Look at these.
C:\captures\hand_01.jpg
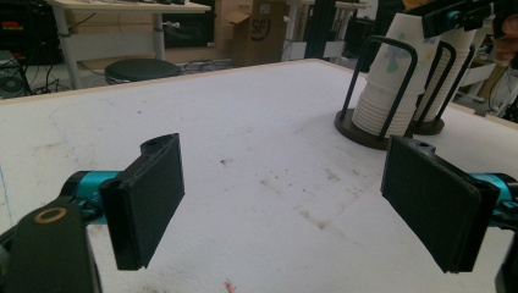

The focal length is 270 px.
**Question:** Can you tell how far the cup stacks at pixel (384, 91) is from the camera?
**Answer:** The cup stacks at pixel (384, 91) appears at a camera distance of 32.6 cm.

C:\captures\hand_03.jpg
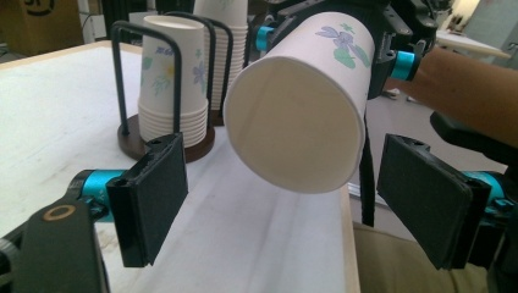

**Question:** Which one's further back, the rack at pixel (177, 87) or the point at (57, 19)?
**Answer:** Between the rack at pixel (177, 87) and the point at (57, 19), the one lying at greater depth is the point at (57, 19).

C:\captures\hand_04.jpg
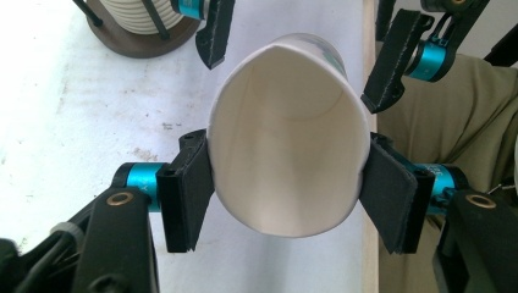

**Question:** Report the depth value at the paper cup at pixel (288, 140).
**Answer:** Seen from the camera, the paper cup at pixel (288, 140) lies at a depth of 12.5 cm.

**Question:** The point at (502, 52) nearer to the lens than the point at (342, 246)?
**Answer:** No

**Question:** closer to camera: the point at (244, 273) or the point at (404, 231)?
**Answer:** Of the two, the point at (244, 273) and the point at (404, 231), the one nearest the camera is the point at (404, 231).

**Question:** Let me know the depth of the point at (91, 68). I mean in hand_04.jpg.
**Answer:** Along the camera's viewing axis, the point at (91, 68) is 24.0 cm out.

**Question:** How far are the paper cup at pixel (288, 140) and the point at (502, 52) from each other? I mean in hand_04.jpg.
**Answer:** The segment joining the paper cup at pixel (288, 140) and the point at (502, 52) has a length of 49.0 cm.

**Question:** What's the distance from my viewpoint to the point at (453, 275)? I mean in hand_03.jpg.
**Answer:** The point at (453, 275) appears at a camera distance of 31.3 cm.

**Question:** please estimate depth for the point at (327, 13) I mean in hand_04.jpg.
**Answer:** Seen from the camera, the point at (327, 13) lies at a depth of 24.9 cm.

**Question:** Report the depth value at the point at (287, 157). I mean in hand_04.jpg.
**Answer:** From the lens, the point at (287, 157) is about 12.0 cm away.

